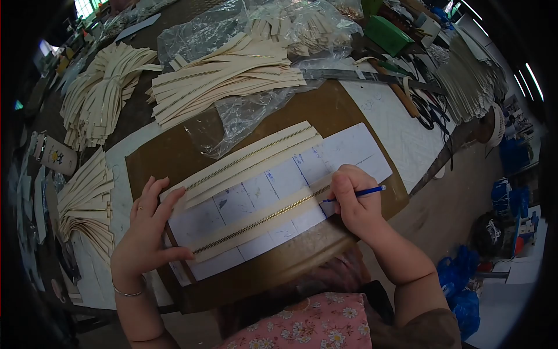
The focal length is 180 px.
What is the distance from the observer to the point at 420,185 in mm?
311

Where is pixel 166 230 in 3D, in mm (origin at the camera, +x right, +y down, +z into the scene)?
(-178, 82, 228)

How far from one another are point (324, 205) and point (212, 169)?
17.8 centimetres

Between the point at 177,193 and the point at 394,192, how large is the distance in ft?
1.20

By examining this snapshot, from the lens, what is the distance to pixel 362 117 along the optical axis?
319 mm

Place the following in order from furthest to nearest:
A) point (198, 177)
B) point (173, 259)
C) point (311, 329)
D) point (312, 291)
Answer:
1. point (312, 291)
2. point (198, 177)
3. point (173, 259)
4. point (311, 329)

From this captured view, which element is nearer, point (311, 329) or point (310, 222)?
point (311, 329)

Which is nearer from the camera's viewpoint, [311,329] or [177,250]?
[311,329]

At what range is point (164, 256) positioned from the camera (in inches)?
7.47

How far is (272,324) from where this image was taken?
7.41 inches

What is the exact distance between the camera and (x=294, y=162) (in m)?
0.28

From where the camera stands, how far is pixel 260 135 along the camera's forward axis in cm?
27.9

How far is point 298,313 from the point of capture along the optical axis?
0.21 m

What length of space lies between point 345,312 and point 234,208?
220 mm

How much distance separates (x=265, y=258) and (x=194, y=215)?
4.83 inches

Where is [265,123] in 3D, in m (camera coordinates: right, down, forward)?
(-0.025, -0.090, 0.286)

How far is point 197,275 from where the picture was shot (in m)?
0.22

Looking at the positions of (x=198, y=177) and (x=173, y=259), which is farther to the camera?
(x=198, y=177)

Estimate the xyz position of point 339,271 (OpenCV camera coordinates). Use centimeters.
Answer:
(13.2, 21.4, 35.0)

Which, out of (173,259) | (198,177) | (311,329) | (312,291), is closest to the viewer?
(311,329)

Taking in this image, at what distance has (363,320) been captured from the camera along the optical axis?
6.08 inches

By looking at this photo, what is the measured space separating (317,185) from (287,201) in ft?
0.17

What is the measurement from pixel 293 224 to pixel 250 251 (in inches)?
2.89
